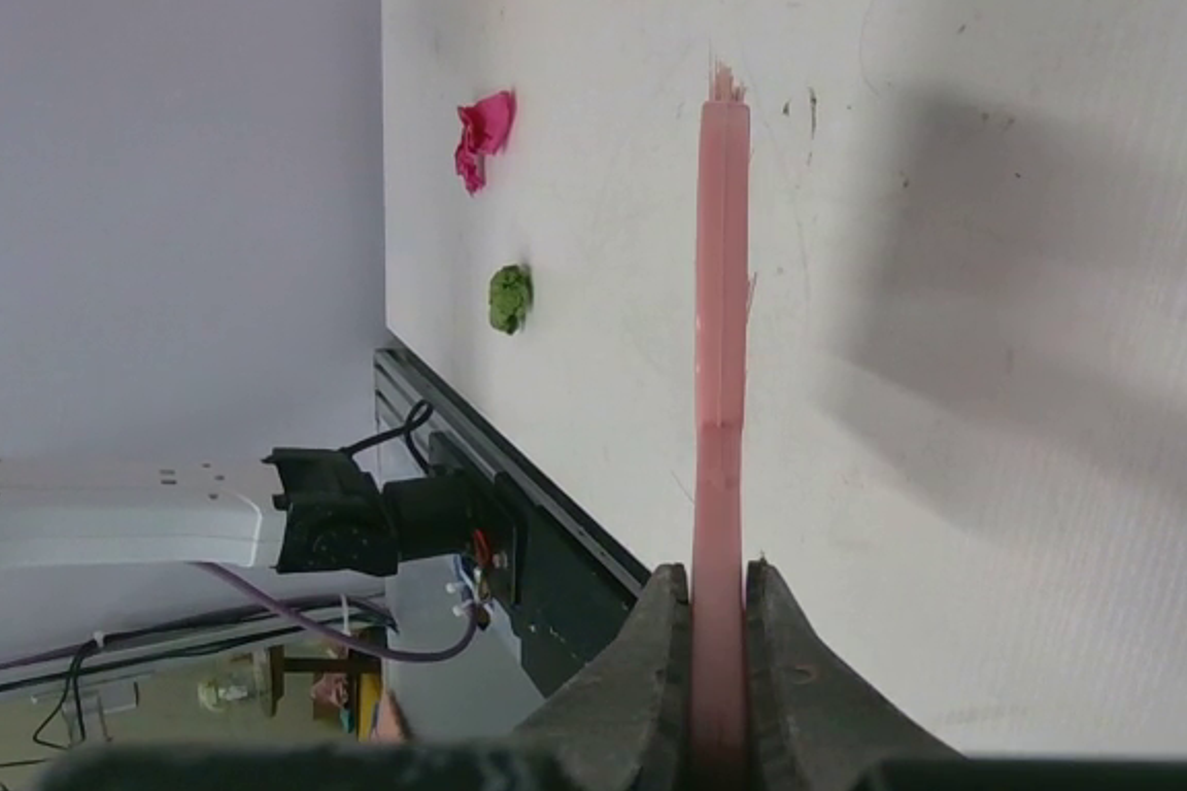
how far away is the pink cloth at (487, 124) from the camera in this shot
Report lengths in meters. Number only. 0.576
